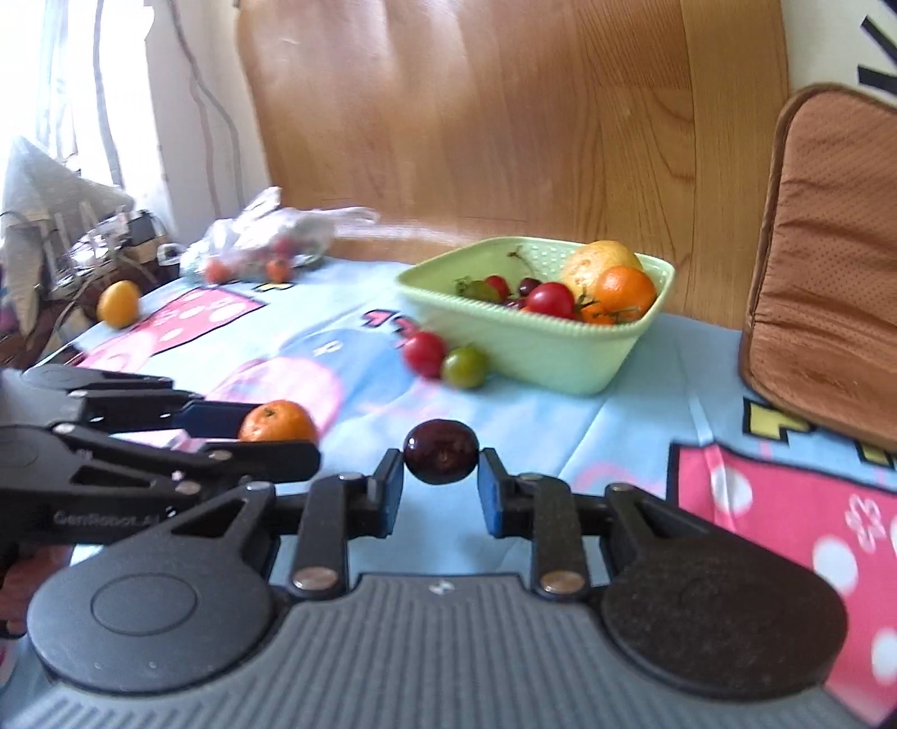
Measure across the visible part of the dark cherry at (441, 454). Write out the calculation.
Actual span ≈ 2.2 cm
Edge pixels: (437, 419), (445, 484)
Span in the image = sqrt((445 - 437)^2 + (484 - 419)^2) = 65 px
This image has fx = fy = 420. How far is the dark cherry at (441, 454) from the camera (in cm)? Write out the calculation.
Depth = focal length * actual span / span in the image = 420 * 2.2 / 65 = 14.2 cm
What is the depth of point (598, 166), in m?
0.341
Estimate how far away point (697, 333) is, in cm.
29.3
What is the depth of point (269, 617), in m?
0.046
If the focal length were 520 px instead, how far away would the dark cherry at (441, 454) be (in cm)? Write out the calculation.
Depth = focal length * actual span / span in the image = 520 * 2.2 / 65 = 17.6 cm
